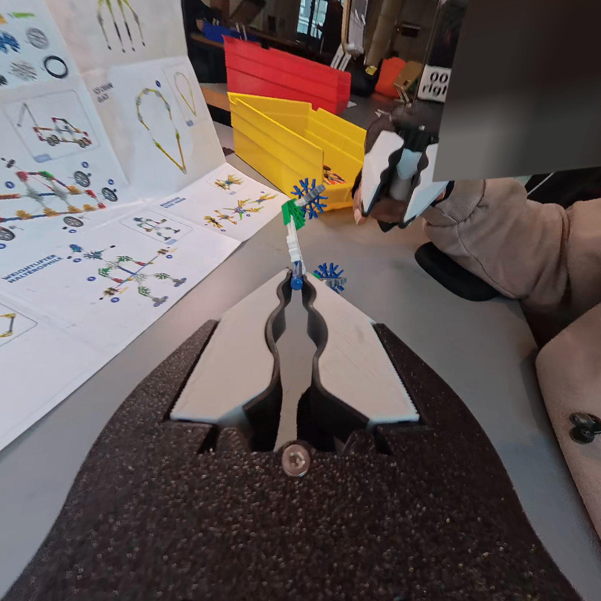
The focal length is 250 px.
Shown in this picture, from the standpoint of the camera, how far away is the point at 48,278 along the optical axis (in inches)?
9.15

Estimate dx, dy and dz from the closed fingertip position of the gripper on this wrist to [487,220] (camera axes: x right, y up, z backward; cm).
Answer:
(24.6, 9.1, -17.9)

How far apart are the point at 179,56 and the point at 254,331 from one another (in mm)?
465

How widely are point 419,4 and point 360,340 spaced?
6523 millimetres

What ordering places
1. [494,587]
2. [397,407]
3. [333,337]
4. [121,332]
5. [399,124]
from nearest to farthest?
[494,587] → [397,407] → [333,337] → [121,332] → [399,124]

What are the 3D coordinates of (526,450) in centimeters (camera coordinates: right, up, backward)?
(19.5, -13.0, -21.8)

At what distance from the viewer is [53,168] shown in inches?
10.47

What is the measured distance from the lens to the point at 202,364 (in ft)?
0.258

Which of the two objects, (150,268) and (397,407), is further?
(150,268)

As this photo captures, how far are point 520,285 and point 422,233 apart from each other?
180mm

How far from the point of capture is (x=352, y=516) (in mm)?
44

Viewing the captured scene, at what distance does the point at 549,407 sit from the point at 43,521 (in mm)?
387

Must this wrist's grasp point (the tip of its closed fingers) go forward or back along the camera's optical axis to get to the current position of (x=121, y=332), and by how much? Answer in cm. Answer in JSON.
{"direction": "forward", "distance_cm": 6.0}

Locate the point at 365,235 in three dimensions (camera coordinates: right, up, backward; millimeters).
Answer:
(110, 109, -423)

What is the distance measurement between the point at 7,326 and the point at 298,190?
0.844 ft

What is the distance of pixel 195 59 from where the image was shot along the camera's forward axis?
2300 millimetres

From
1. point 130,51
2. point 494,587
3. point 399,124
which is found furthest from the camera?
point 130,51

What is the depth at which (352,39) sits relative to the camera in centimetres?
81.9

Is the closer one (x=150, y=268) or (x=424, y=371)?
(x=424, y=371)

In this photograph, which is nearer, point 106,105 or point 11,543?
point 11,543

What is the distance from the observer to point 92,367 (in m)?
0.189

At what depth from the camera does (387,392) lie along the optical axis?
0.070 m

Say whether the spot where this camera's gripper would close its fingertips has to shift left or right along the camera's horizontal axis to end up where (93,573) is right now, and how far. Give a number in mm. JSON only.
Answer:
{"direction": "left", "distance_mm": 32}

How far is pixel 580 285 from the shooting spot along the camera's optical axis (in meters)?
0.315

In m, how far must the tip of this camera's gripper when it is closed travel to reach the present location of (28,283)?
0.253

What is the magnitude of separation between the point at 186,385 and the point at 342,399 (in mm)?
44

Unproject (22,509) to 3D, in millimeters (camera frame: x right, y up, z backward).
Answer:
(-146, -110, -133)
